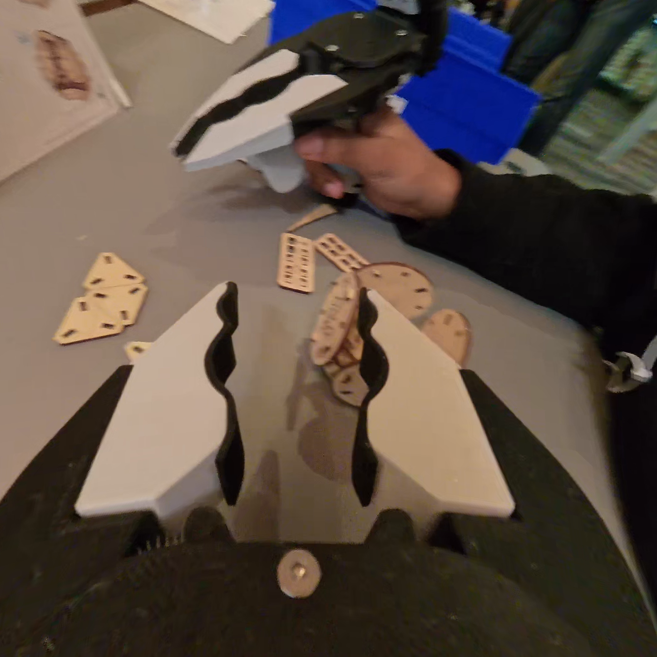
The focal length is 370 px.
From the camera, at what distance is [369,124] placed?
0.823ft

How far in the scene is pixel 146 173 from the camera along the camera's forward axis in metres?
0.26

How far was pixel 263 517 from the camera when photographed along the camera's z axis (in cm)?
16.5

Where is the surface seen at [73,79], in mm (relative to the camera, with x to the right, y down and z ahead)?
(-180, -175, 242)

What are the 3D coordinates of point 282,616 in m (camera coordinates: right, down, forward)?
(-0.006, 0.036, 0.046)

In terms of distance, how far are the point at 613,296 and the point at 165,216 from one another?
0.36 m

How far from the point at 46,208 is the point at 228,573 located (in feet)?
0.81

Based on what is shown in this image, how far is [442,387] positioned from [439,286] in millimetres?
239

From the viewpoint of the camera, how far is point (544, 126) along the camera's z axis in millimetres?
1717

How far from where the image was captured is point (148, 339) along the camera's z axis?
7.45 inches

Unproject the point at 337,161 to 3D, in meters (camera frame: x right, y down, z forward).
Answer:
(0.005, -0.112, 0.245)

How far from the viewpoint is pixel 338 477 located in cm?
18.9

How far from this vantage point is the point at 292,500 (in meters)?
0.17

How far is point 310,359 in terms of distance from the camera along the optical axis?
0.22 m

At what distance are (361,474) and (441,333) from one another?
0.09m

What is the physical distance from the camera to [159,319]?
0.651 ft
